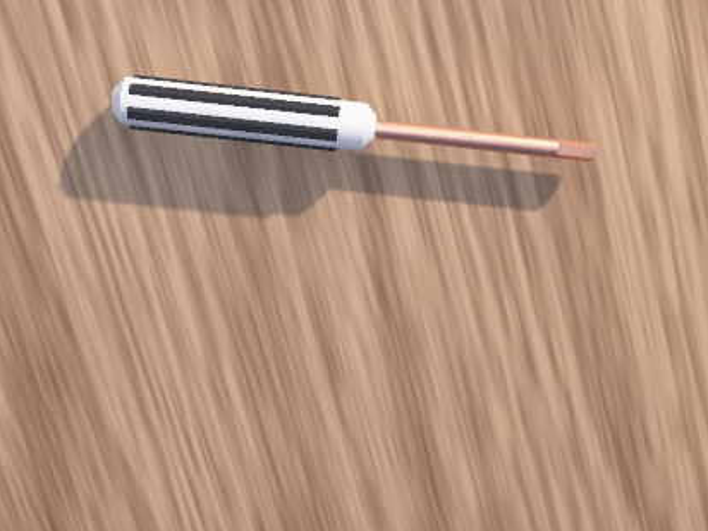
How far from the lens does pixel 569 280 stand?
30.7 centimetres

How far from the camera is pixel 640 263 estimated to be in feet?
1.004

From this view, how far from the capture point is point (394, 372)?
31.4cm

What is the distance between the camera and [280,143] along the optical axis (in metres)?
0.291

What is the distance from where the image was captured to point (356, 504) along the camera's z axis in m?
0.323

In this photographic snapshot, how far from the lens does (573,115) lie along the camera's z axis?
0.297 metres

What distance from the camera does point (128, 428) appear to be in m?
0.319

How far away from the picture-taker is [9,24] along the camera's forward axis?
0.967ft
